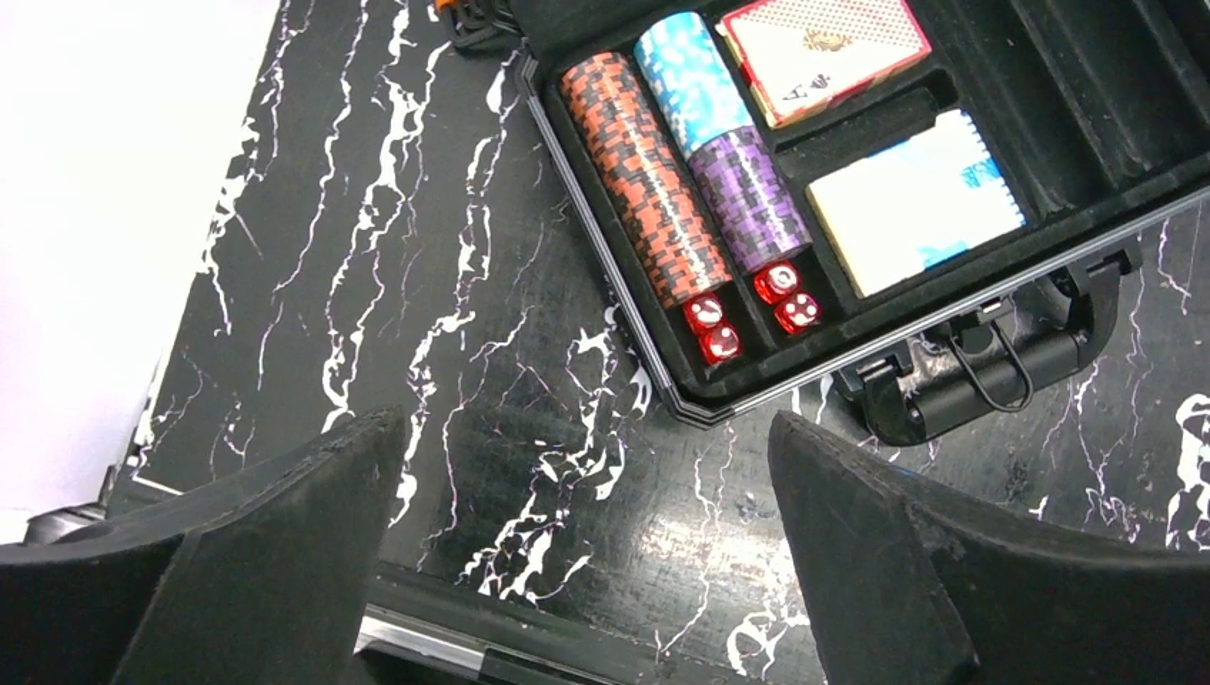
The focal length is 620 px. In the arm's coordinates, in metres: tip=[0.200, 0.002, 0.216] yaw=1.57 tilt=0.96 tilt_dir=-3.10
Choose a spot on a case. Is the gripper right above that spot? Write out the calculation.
Case: at (1073, 74)
Where the gripper would land: (609, 409)
Offset right in the image ≈ 0.255 m
Offset up in the image ≈ 0.183 m
Image right, in the arm's axes = (cos(yaw), sin(yaw)) = (cos(1.57), sin(1.57)) = (0.001, 1.000)
Image up, in the arm's axes = (-sin(yaw), cos(yaw)) = (-1.000, 0.001)
Move = offset right · image right + offset up · image up = 0.255 · (0.001, 1.000) + 0.183 · (-1.000, 0.001) = (-0.183, 0.255) m
Goal = tip + move = (0.200, 0.002) + (-0.183, 0.255) = (0.017, 0.257) m
Length of the move = √((-0.183)² + 0.255²) = 0.314 m
Lined up (within 0.02 m)? 0.314 ≥ 0.02, so no
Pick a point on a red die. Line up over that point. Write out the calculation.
Red die: at (795, 313)
Where the gripper would land: (609, 409)
Offset right in the image ≈ 0.097 m
Offset up in the image ≈ 0.050 m
Image right, in the arm's axes = (cos(yaw), sin(yaw)) = (cos(1.57), sin(1.57)) = (0.001, 1.000)
Image up, in the arm's axes = (-sin(yaw), cos(yaw)) = (-1.000, 0.001)
Move = offset right · image right + offset up · image up = 0.097 · (0.001, 1.000) + 0.050 · (-1.000, 0.001) = (-0.050, 0.097) m
Goal = tip + move = (0.200, 0.002) + (-0.050, 0.097) = (0.150, 0.099) m
Length of the move = √((-0.050)² + 0.097²) = 0.109 m
Lined up already (within 0.02 m)? 0.109 ≥ 0.02, so no
